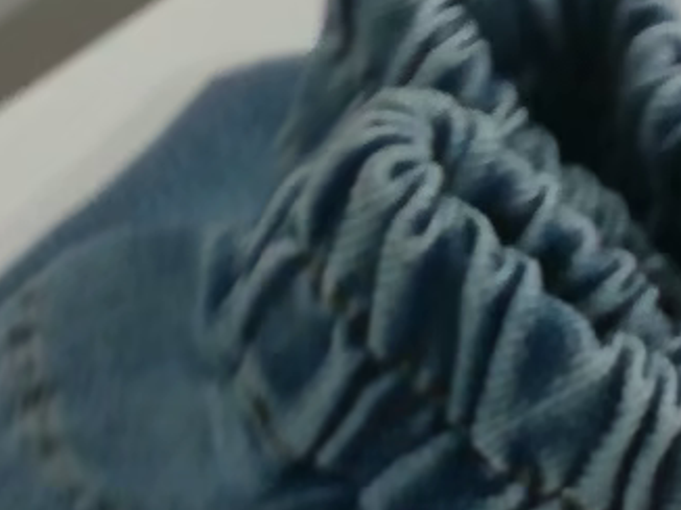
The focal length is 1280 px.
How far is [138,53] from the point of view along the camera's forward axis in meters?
0.388

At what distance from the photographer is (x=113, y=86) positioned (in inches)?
14.97

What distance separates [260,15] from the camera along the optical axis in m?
0.403

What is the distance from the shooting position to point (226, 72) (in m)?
0.376

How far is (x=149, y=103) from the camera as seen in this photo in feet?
1.249

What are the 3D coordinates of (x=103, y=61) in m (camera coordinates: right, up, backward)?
(-0.069, 0.056, -0.385)

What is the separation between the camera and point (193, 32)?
0.395 meters

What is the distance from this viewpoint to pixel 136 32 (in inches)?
15.43

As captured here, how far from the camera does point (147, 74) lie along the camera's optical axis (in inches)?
15.17

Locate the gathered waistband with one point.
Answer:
(562, 343)
